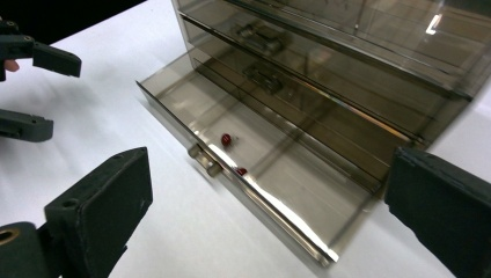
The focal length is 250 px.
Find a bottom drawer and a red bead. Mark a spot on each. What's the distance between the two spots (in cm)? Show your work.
Bottom drawer: at (287, 174), depth: about 20.2 cm
Red bead: at (226, 137), depth: about 21.8 cm
Offset in the image plane: about 5.8 cm
Depth offset = 21.8 - 20.2 = 1.6 cm
Distance = sqrt(offset in the image plane^2 + depth offset^2) = sqrt(5.8^2 + 1.6^2) = 6.0 cm
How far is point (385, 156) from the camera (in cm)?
15.3
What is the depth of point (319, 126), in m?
0.184
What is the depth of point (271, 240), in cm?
17.4
